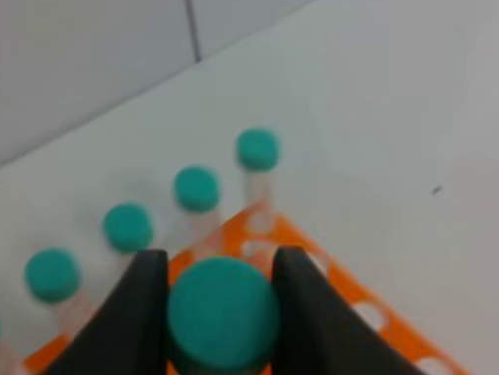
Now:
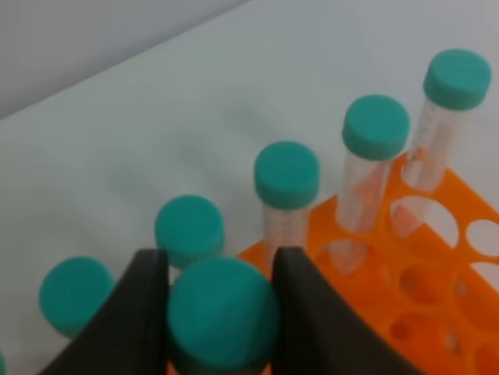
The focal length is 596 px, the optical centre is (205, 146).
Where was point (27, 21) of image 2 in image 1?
out of view
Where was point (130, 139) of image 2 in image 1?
[61, 215]
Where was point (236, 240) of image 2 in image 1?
hidden
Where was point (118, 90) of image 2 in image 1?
[52, 172]
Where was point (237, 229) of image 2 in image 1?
hidden
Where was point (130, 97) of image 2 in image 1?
[62, 178]
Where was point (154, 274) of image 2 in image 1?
on the gripper
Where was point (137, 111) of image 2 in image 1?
[68, 189]
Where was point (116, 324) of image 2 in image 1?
on the gripper
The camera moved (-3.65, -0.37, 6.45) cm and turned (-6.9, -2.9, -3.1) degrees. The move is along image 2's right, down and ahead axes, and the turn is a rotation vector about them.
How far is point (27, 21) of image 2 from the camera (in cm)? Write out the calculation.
In image 1: out of view, so can't triangulate
Depth ≈ 37.7 cm
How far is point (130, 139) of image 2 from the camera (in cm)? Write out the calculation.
In image 1: (61, 215)
Lens distortion: small
Corrected for the turn = (61, 215) rotated by (6.9, 2.9, 3.1) degrees = (92, 136)
Disparity in x = 92 - 130 = -38 px
Pixels from centre = 92 - 205 = -113 px
Depth = (focal length · move right - pixels from centre · move ahead) / disparity = (596 · (-3.65) - (-113) · 6.45) / (-38) = (-2175.4 - (-728.85)) / (-38) = -1446.55 / (-38) = 38.1 cm
